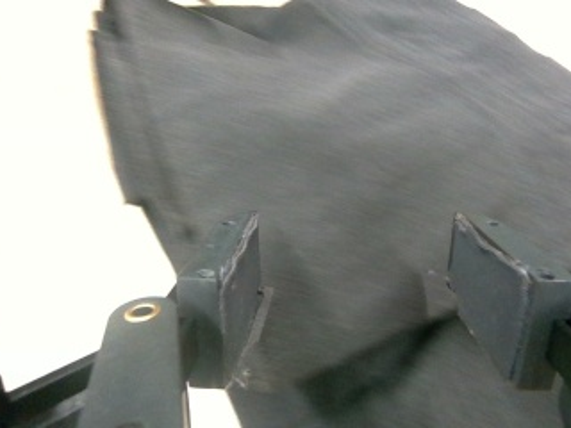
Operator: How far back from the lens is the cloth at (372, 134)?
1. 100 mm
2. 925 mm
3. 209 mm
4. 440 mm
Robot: 3. 209 mm
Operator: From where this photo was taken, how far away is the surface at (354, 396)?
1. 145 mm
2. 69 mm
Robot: 1. 145 mm
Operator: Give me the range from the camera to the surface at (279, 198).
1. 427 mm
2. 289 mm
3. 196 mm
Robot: 3. 196 mm
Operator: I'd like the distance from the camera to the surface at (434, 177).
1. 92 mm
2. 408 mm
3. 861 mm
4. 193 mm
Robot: 4. 193 mm
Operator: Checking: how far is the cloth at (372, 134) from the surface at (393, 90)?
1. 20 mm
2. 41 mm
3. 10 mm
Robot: 2. 41 mm
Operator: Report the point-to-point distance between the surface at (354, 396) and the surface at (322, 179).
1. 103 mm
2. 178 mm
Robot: 1. 103 mm
